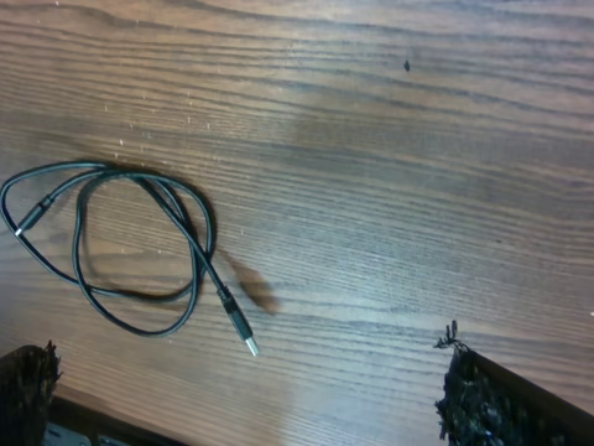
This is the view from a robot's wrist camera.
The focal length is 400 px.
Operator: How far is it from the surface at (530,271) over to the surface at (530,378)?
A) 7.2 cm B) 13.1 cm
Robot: A
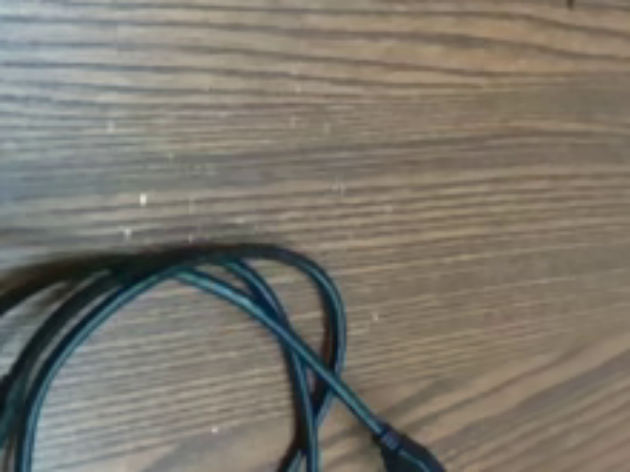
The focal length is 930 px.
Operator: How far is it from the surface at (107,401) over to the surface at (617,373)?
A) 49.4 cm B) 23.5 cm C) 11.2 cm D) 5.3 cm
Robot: B
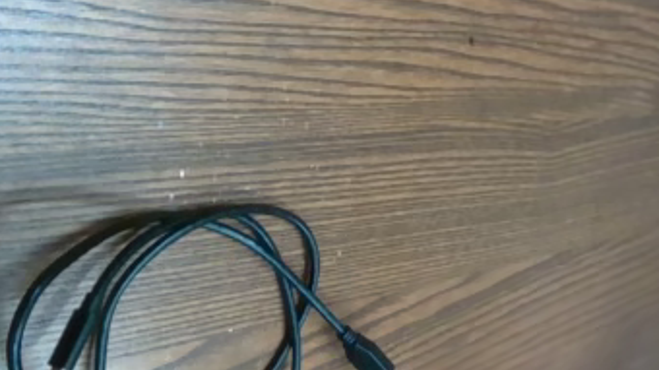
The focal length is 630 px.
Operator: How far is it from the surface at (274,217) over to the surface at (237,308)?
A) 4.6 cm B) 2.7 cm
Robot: A
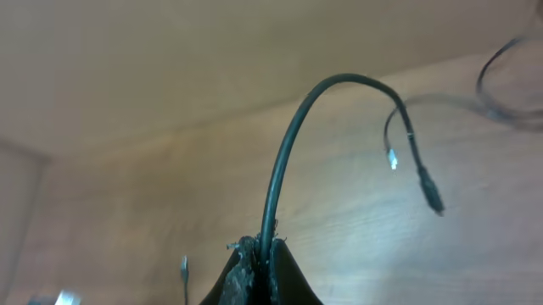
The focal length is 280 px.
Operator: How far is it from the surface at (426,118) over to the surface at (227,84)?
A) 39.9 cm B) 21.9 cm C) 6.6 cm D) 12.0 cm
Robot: A
